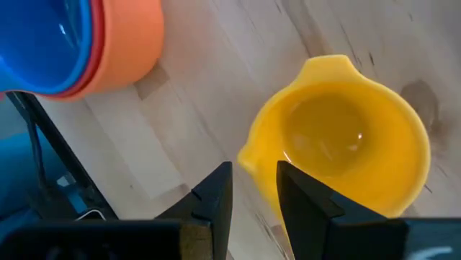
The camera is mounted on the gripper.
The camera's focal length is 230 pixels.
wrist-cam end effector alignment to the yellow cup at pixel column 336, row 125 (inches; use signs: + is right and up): (2, 1)
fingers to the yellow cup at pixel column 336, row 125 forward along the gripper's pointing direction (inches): 1
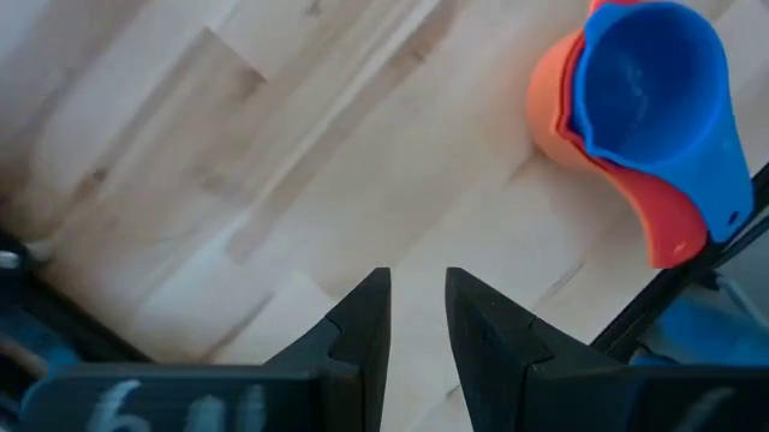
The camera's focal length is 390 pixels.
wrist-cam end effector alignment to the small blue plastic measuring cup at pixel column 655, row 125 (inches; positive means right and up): (5, 1)
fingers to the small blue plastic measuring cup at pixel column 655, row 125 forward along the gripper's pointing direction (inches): 5
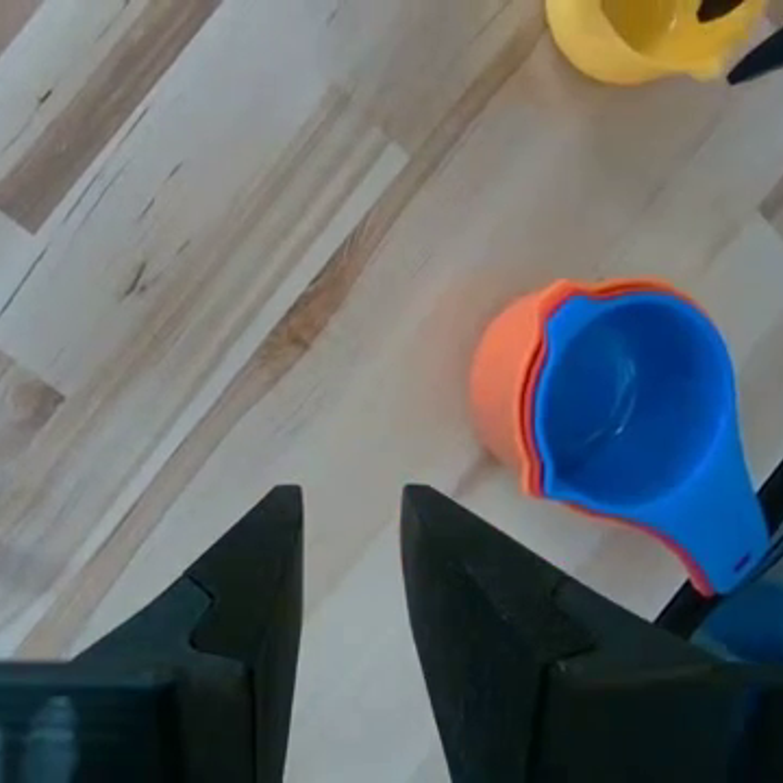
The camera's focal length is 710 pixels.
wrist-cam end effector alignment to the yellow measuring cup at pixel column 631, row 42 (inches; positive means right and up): (4, 4)
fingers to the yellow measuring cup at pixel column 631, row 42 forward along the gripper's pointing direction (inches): 7
